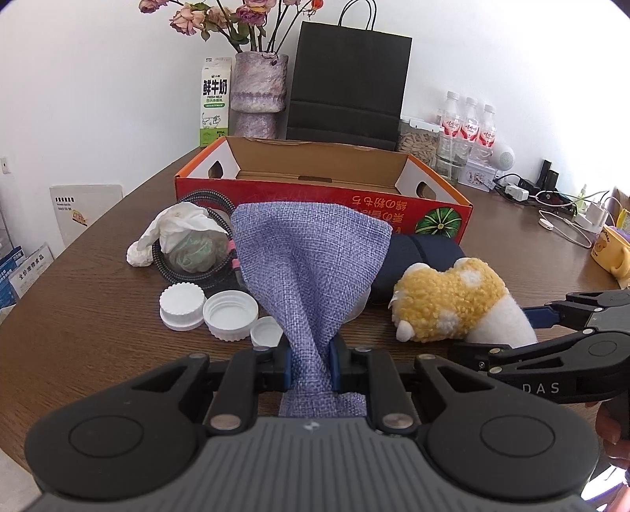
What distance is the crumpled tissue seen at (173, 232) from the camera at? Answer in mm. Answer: 217 millimetres
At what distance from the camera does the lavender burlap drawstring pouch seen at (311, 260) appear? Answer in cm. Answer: 14.5 centimetres
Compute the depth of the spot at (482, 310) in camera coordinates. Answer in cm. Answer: 19.3 centimetres
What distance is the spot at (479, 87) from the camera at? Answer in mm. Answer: 614 millimetres
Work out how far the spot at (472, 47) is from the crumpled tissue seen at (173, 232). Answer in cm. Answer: 85.2 centimetres
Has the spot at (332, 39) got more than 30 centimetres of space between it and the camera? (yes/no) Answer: yes
